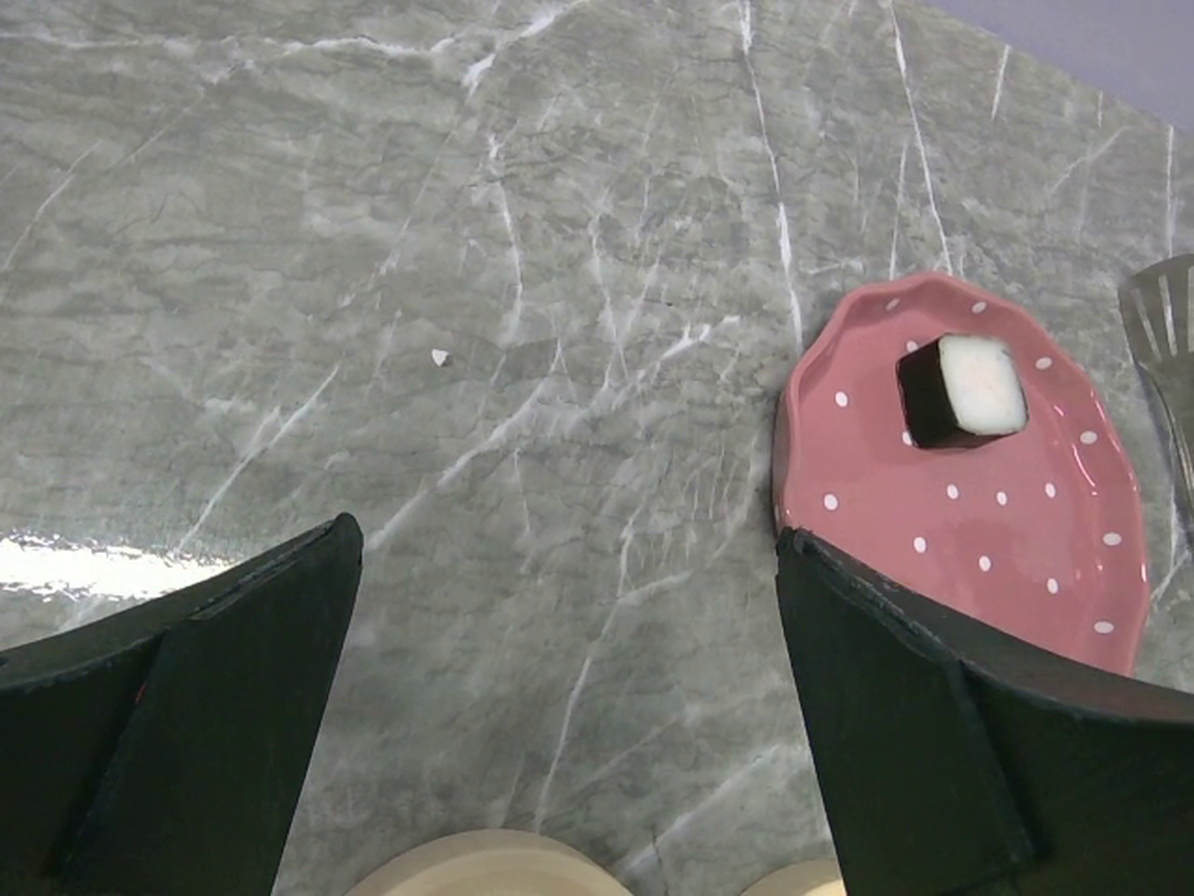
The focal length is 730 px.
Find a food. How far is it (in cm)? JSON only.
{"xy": [959, 383], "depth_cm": 28.8}
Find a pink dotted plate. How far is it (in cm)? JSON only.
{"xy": [1017, 531], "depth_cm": 31.4}
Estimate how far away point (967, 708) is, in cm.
7.2
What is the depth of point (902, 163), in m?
0.362
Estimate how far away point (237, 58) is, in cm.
24.3
